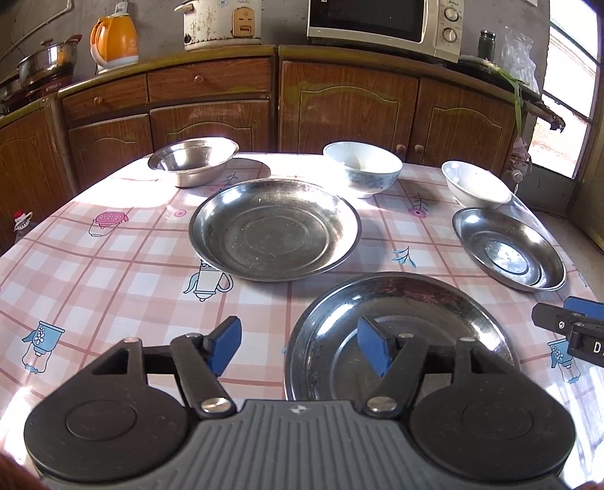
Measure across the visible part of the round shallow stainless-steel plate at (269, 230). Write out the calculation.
True span ≈ 20.8 cm
Opposite edges: (189, 230), (360, 230)
Span in pixels = 360 − 189 = 171 px
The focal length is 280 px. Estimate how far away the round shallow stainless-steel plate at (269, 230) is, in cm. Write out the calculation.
Depth = focal length × true span ÷ span in pixels = 280 × 20.8 ÷ 171 = 34.1 cm
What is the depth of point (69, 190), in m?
0.783
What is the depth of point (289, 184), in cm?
41.8
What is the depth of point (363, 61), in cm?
58.2
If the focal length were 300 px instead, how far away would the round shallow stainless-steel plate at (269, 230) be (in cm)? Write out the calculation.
Depth = focal length × true span ÷ span in pixels = 300 × 20.8 ÷ 171 = 36.5 cm
